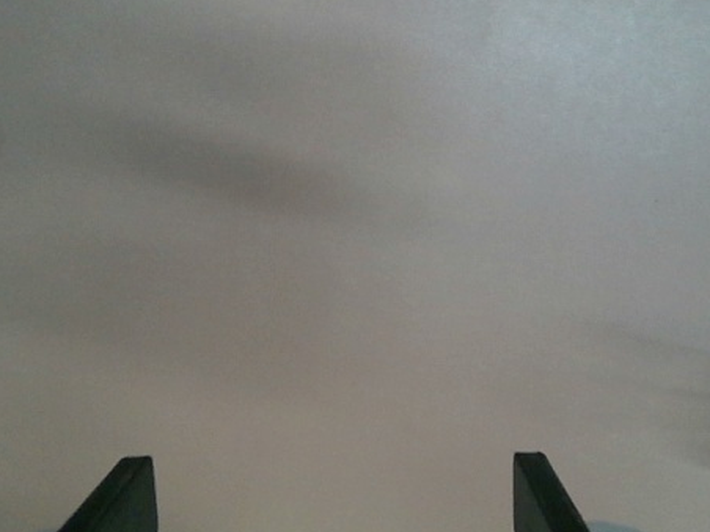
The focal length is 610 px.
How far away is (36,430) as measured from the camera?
0.56m

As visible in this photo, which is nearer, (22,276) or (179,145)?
(179,145)

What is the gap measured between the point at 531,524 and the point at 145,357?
44.2 centimetres

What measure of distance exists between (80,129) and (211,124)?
9.9 cm

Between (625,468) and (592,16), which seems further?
(625,468)

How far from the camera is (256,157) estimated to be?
1.473 feet

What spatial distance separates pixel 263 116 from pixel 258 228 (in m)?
0.09

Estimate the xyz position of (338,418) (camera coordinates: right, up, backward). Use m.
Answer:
(-0.014, -0.130, -0.525)

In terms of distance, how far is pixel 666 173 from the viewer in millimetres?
426

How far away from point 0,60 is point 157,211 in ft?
0.50

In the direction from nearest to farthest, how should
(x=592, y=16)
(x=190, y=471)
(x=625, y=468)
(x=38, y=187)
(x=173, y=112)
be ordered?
(x=592, y=16)
(x=173, y=112)
(x=38, y=187)
(x=625, y=468)
(x=190, y=471)

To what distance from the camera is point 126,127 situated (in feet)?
1.47

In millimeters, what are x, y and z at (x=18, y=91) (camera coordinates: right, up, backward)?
(-247, 128, -446)

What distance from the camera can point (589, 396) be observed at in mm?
496

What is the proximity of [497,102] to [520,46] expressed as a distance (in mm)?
40

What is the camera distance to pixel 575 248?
0.45 m

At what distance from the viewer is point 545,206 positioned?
44.3cm

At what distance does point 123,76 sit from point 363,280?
0.23 metres

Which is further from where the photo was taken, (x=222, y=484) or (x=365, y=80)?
(x=222, y=484)

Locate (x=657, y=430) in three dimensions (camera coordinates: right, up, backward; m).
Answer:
(0.253, -0.138, -0.502)

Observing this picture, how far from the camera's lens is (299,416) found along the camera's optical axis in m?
0.53

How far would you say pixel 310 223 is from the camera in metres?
0.46

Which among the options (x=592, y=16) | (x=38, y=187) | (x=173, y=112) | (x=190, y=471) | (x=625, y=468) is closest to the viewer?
(x=592, y=16)
